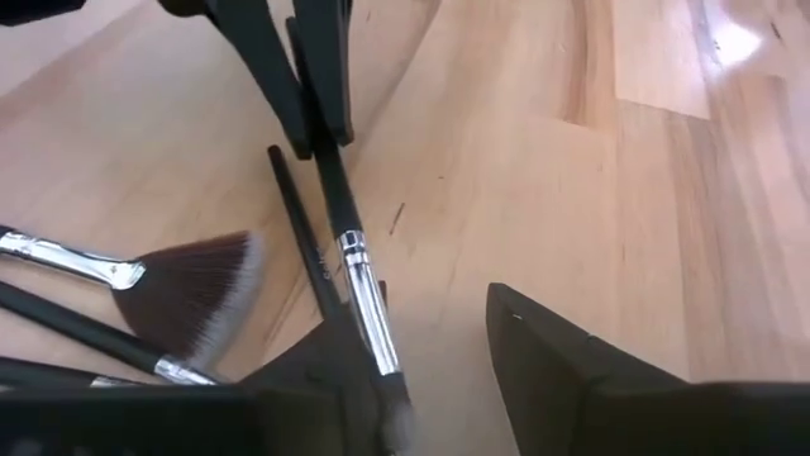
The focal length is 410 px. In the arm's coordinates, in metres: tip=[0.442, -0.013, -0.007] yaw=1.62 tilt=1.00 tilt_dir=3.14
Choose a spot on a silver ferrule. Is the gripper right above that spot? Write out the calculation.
Silver ferrule: pixel (367, 302)
Where the gripper would land: (436, 316)
Offset right in the image ≈ -0.020 m
Offset up in the image ≈ -0.010 m (measured in the arm's xy plane; from this camera angle, the point appears above the landing spot)
Image right, in the arm's axes = (cos(yaw), sin(yaw)) = (cos(1.62), sin(1.62)) = (-0.049, 0.999)
Image up, in the arm's axes = (-sin(yaw), cos(yaw)) = (-0.999, -0.049)
Move = offset right × image right + offset up × image up = -0.020 × (-0.049, 0.999) + (-0.010) × (-0.999, -0.049) = (0.011, -0.019) m
New position = tip + move = (0.442, -0.013) + (0.011, -0.019) = (0.453, -0.032) m
Distance to move = √(0.011² + (-0.019)²) = 0.022 m
Lined up (within 0.02 m)? 0.022 ≥ 0.02, so no
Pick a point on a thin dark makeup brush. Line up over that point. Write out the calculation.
Thin dark makeup brush: pixel (23, 374)
Where the gripper would land: (436, 316)
Offset right in the image ≈ -0.103 m
Offset up in the image ≈ -0.019 m
Image right, in the arm's axes = (cos(yaw), sin(yaw)) = (cos(1.62), sin(1.62)) = (-0.049, 0.999)
Image up, in the arm's axes = (-sin(yaw), cos(yaw)) = (-0.999, -0.049)
Move = offset right × image right + offset up × image up = -0.103 × (-0.049, 0.999) + (-0.019) × (-0.999, -0.049) = (0.024, -0.102) m
New position = tip + move = (0.442, -0.013) + (0.024, -0.102) = (0.466, -0.115) m
Distance to move = √(0.024² + (-0.102)²) = 0.105 m
Lined up before moving (within 0.02 m)? 0.105 ≥ 0.02, so no
